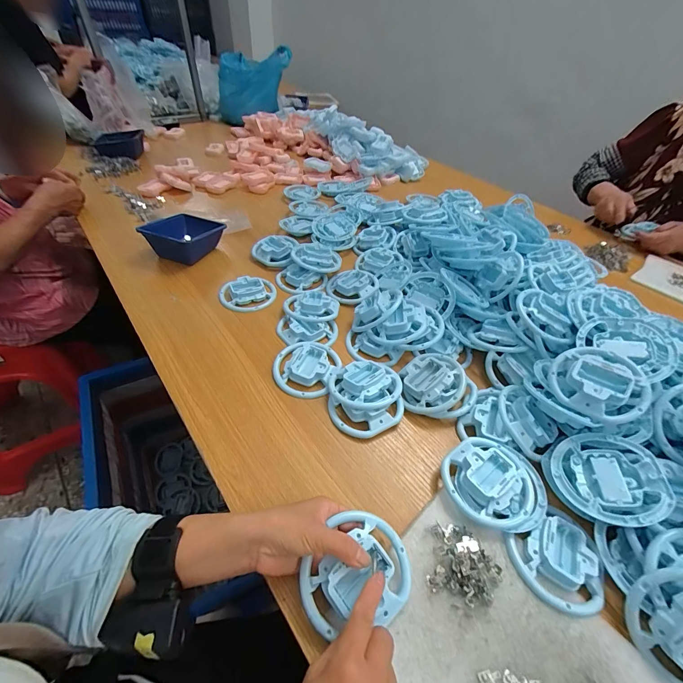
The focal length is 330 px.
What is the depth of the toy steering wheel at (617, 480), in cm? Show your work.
Edges: (542, 468), (673, 490)
Actual size ≈ 15.1 cm
Size in the image = √((673 − 542)² + (490 − 468)²) = 133 px
Distance from the camera = focal length × actual size ÷ size in the image = 330 × 15.1 ÷ 133 = 37.5 cm
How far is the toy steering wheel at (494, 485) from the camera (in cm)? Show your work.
Edges: (443, 485), (544, 485)
Actual size ≈ 11.9 cm
Size in the image = 544 − 443 = 101 px
Distance from the camera = focal length × actual size ÷ size in the image = 330 × 11.9 ÷ 101 = 38.9 cm
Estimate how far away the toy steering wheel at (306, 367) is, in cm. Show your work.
Edges: (272, 367), (341, 367)
Actual size ≈ 10.6 cm
Size in the image = 341 − 272 = 69 px
Distance from the camera = focal length × actual size ÷ size in the image = 330 × 10.6 ÷ 69 = 50.7 cm
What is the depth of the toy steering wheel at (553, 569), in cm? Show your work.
Edges: (543, 518), (599, 612)
Actual size ≈ 11.5 cm
Size in the image = √((599 − 543)² + (612 − 518)²) = 109 px
Distance from the camera = focal length × actual size ÷ size in the image = 330 × 11.5 ÷ 109 = 34.8 cm
